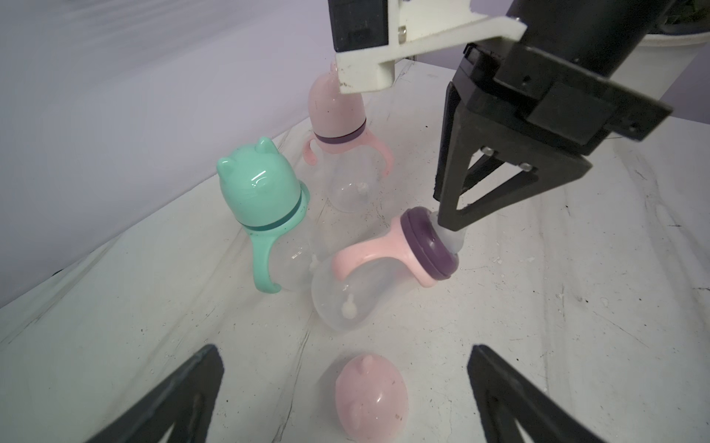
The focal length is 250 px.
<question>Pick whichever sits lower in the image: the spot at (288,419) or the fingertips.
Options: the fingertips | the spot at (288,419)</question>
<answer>the spot at (288,419)</answer>
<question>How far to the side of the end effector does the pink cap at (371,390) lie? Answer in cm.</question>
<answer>right by 1.8 cm</answer>
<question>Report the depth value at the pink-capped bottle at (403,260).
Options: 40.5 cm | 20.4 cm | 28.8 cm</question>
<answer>20.4 cm</answer>
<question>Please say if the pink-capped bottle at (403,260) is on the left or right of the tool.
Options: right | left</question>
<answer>right</answer>
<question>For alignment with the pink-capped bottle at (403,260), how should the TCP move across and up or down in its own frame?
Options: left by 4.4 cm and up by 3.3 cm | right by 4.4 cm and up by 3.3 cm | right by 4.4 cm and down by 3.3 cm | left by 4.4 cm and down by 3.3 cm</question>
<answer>right by 4.4 cm and down by 3.3 cm</answer>
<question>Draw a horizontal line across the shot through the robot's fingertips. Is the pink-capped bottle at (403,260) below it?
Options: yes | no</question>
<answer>no</answer>
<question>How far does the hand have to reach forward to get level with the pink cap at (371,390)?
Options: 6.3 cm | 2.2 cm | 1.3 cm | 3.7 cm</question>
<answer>6.3 cm</answer>
